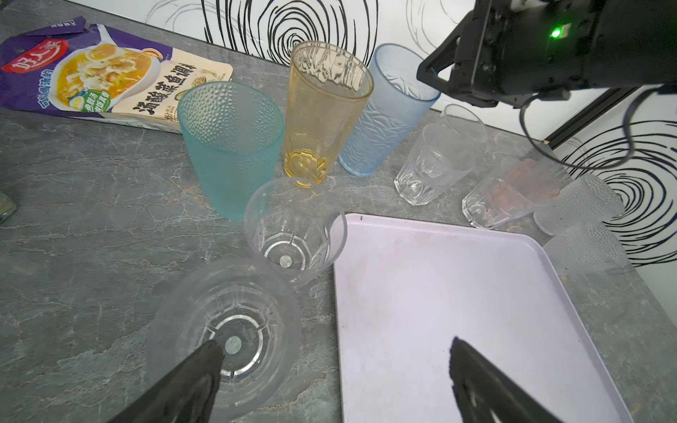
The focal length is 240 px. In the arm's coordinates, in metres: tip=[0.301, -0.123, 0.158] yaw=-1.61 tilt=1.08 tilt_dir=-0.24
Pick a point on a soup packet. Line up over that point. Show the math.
Soup packet: at (76, 69)
Spot straight below the gripper: (281, 364)
Error right in the image ≈ -0.272 m
Error up in the image ≈ 0.276 m
Image right, in the arm's axes = (cos(yaw), sin(yaw)) = (cos(-1.61), sin(-1.61)) = (-0.039, -0.999)
Image up, in the arm's axes = (-sin(yaw), cos(yaw)) = (0.999, -0.039)
Move = error right × image right + error up × image up = -0.272 × (-0.039, -0.999) + 0.276 × (0.999, -0.039) = (0.286, 0.261) m
New position = tip + move = (0.301, -0.123) + (0.286, 0.261) = (0.587, 0.138) m
Distance to move = √(0.286² + 0.261²) = 0.387 m
Lined up before the move (within 0.02 m)? 0.387 ≥ 0.02, so no
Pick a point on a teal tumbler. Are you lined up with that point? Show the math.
Teal tumbler: at (233, 173)
Spot straight below the gripper: (281, 364)
Error right in the image ≈ -0.066 m
Error up in the image ≈ 0.123 m
Image right, in the arm's axes = (cos(yaw), sin(yaw)) = (cos(-1.61), sin(-1.61)) = (-0.039, -0.999)
Image up, in the arm's axes = (-sin(yaw), cos(yaw)) = (0.999, -0.039)
Move = error right × image right + error up × image up = -0.066 × (-0.039, -0.999) + 0.123 × (0.999, -0.039) = (0.125, 0.061) m
New position = tip + move = (0.301, -0.123) + (0.125, 0.061) = (0.426, -0.062) m
Distance to move = √(0.125² + 0.061²) = 0.139 m
Lined up (within 0.02 m)? 0.139 ≥ 0.02, so no
